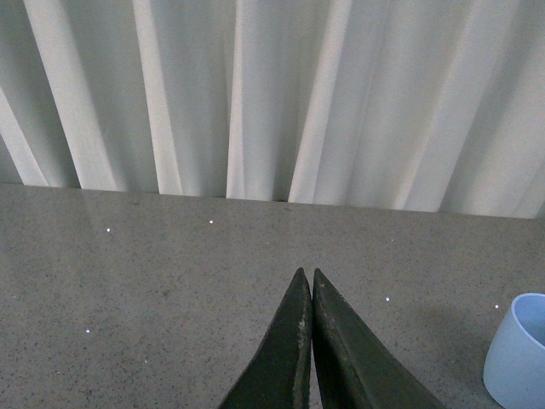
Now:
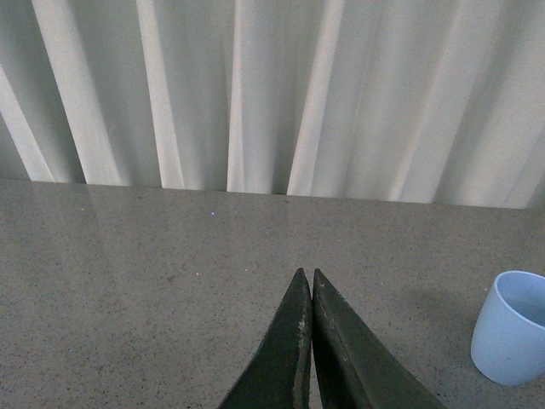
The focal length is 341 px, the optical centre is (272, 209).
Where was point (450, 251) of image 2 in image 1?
[458, 264]
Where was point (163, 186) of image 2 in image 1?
[161, 191]
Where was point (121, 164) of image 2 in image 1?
[117, 169]
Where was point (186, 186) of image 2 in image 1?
[183, 192]
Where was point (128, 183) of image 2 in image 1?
[123, 188]
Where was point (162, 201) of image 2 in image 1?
[159, 207]
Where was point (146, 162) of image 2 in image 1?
[142, 166]
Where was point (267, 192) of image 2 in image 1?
[268, 199]
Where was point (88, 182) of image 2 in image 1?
[83, 187]
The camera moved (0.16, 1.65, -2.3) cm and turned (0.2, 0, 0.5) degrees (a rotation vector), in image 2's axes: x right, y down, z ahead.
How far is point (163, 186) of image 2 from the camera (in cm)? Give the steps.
Same point in image 1: (161, 191)
Lens distortion: small
Without the rotation = (161, 191) rotated by (-0.2, 0, -0.5) degrees = (161, 193)
Disparity in y = 193 - 186 = 7 px, too small to triangulate
Depth ≈ 69.3 cm
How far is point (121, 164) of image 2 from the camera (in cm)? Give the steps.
Same point in image 1: (117, 169)
Lens distortion: small
Without the rotation = (117, 169) rotated by (-0.2, 0, -0.5) degrees = (117, 172)
Disparity in y = 172 - 164 = 8 px, too small to triangulate
Depth ≈ 66.2 cm
